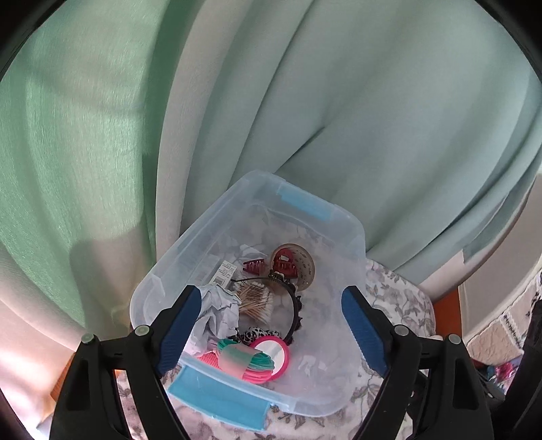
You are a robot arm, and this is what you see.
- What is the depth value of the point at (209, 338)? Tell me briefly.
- Maybe 20.7 centimeters.
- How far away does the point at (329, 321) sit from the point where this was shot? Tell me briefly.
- Depth: 36.3 centimeters.
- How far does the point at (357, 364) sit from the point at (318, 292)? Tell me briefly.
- Best guess: 17.1 centimeters.
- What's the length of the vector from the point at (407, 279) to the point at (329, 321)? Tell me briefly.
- Just about 33.1 centimeters.
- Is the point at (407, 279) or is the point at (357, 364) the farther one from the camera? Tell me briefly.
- Looks like the point at (407, 279).
